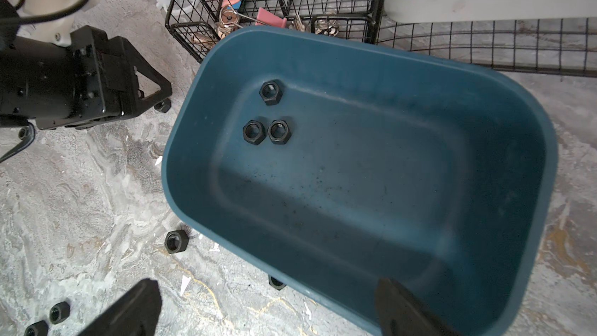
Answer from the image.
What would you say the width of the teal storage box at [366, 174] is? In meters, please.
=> 0.172 meters
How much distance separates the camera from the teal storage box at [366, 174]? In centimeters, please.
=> 21.6 centimeters
